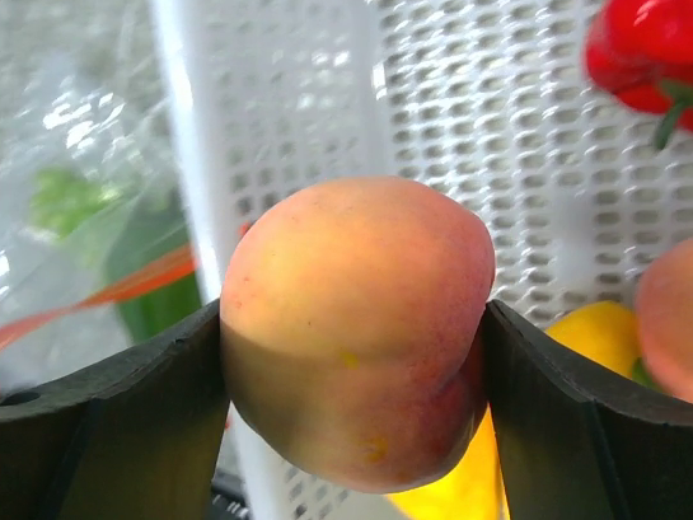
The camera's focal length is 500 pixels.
Relative to the camera, the point at (502, 286) sits at a depth of 25.1 cm.
The picture puts the point at (523, 234) at a depth of 23.9 cm.
The straight-line distance between the point at (502, 286) and the point at (621, 6) is 13.9 cm.
The z-distance from the camera to the point at (37, 495) is 6.5 cm.
The point at (621, 6) has a depth from the camera of 14.6 cm.
In the real scene, the point at (585, 507) and the point at (37, 495) are separated by 7.3 cm, point to point.
Taking depth into account, the point at (523, 234) and the point at (268, 68) are 14.0 cm apart.
Between the point at (585, 507) and the point at (581, 254), the lens is nearest to the point at (585, 507).
